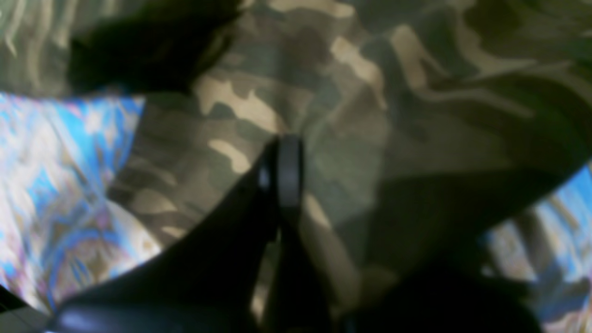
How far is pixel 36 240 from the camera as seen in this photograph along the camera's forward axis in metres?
0.160

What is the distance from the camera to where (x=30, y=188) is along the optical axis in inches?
6.34

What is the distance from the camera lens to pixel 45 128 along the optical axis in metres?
0.156

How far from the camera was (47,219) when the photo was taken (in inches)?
6.21

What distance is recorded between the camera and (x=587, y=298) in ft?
0.280

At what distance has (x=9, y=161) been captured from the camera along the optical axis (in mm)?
163

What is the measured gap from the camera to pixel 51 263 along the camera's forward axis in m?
0.156

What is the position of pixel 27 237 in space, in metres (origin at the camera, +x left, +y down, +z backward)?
(0.175, 0.046, -0.161)

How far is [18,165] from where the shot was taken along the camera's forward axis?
163mm
